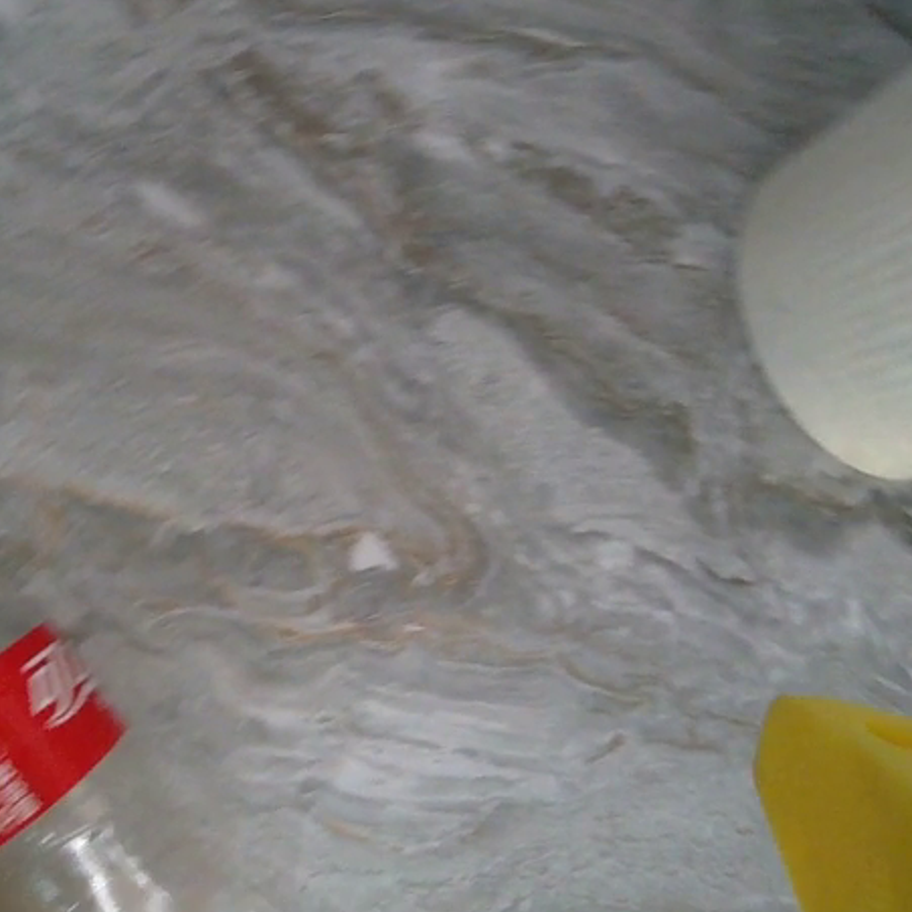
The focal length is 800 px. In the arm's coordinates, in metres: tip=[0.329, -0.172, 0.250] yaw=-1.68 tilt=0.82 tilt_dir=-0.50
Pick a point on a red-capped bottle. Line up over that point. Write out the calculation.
Red-capped bottle: pixel (33, 733)
Spot straight below the gripper: (126, 700)
Gap right in the image ≈ -0.033 m
Gap up in the image ≈ -0.008 m
Image right, in the arm's axes = (cos(yaw), sin(yaw)) = (cos(-1.68), sin(-1.68)) = (-0.109, -0.994)
Image up, in the arm's axes = (-sin(yaw), cos(yaw)) = (0.994, -0.109)
Move = gap right × image right + gap up × image up = -0.033 × (-0.109, -0.994) + (-0.008) × (0.994, -0.109) = (-0.004, 0.034) m
Target = tip + move = (0.329, -0.172) + (-0.004, 0.034) = (0.325, -0.138) m
Distance to move = √((-0.004)² + 0.034²) = 0.034 m
Lined up already (within 0.02 m)? 0.034 ≥ 0.02, so no
